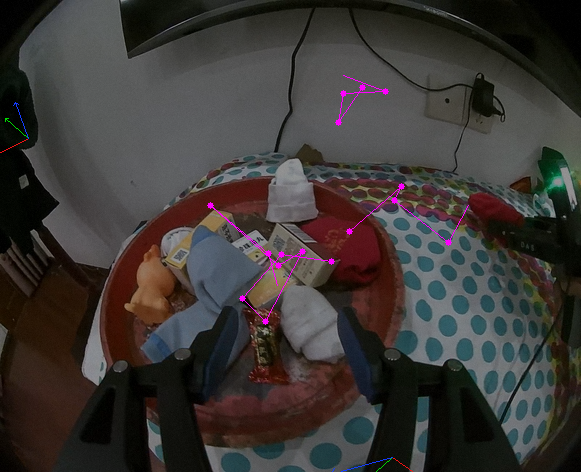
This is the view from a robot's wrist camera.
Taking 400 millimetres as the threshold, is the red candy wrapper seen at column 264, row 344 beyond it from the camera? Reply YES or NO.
NO
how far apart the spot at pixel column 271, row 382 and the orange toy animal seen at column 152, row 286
It's about 145 millimetres.
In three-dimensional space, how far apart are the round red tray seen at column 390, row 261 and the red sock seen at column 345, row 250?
The distance is about 45 millimetres.
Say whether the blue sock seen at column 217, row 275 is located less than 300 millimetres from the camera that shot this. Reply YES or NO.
YES
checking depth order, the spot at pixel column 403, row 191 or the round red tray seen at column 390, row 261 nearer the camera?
The round red tray seen at column 390, row 261, it seems.
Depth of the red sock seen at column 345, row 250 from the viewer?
199 millimetres from the camera.
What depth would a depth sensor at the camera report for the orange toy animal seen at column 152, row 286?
Close to 192 millimetres.
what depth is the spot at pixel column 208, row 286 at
160 millimetres.
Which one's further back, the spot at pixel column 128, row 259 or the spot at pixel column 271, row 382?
The spot at pixel column 128, row 259 is further.
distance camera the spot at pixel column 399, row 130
Depth: 339 millimetres.
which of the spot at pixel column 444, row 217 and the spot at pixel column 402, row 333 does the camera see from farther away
The spot at pixel column 444, row 217.
